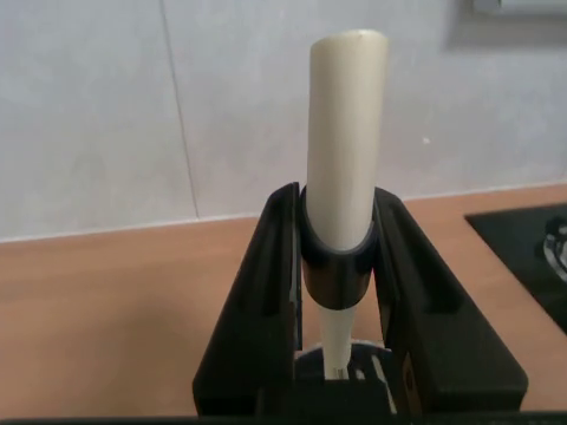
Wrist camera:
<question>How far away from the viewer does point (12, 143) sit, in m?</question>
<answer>0.560m</answer>
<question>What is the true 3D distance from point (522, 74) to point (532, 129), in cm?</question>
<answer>13.6cm</answer>
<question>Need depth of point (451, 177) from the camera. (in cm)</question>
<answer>76.5cm</answer>
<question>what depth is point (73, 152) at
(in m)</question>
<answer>0.586m</answer>
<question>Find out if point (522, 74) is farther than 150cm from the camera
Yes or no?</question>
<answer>no</answer>
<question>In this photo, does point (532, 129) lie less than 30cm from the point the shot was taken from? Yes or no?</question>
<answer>no</answer>
